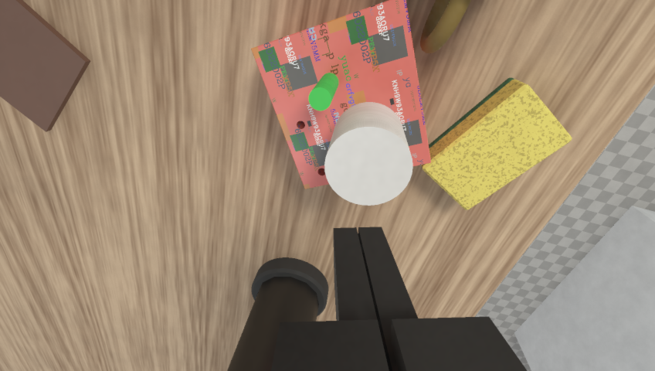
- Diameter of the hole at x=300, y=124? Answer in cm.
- 0.6 centimeters
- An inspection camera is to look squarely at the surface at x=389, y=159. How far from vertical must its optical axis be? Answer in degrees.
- 0°
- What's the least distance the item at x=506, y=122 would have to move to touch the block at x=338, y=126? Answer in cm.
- 1.3 centimeters
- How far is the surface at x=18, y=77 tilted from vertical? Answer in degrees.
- 90°
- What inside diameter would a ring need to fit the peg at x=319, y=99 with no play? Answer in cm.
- 1.1 centimeters
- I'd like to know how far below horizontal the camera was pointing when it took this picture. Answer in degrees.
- 60°
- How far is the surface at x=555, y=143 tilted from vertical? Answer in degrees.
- 90°
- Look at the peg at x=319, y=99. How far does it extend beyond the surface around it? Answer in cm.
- 4.3 centimeters
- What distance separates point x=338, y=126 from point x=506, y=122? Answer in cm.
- 12.7 centimeters
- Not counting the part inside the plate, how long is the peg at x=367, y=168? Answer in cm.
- 4.8 centimeters
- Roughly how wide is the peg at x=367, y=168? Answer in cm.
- 4.6 centimeters
